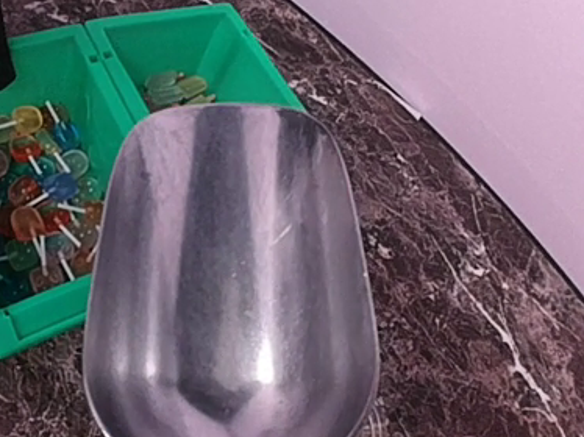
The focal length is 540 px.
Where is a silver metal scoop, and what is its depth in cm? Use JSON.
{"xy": [231, 350], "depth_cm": 10.4}
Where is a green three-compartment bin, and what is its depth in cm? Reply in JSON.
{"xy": [92, 66], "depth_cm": 32.0}
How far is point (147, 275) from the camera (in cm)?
11.0
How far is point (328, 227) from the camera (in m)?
0.112
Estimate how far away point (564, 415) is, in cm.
43.0
